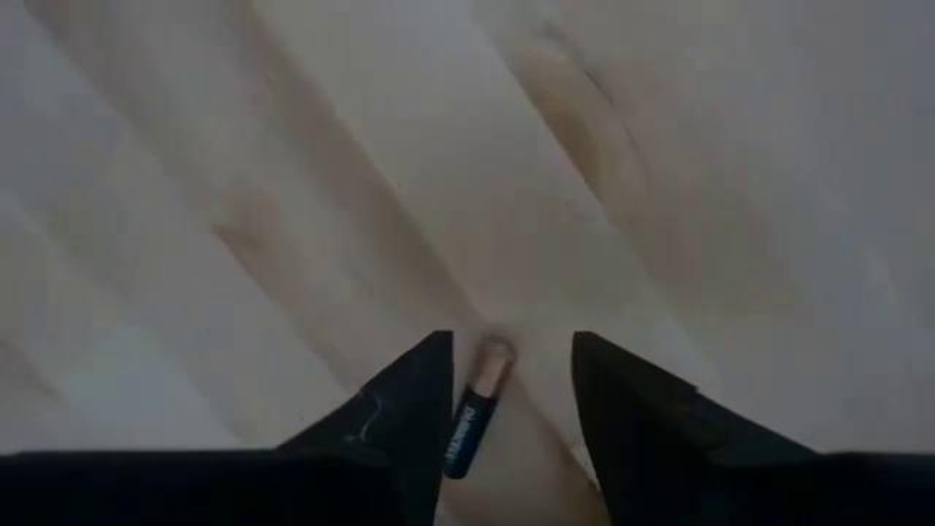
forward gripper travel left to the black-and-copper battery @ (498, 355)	2.2 cm.
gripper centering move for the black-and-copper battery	Left by 0.3 cm; down by 1.6 cm.
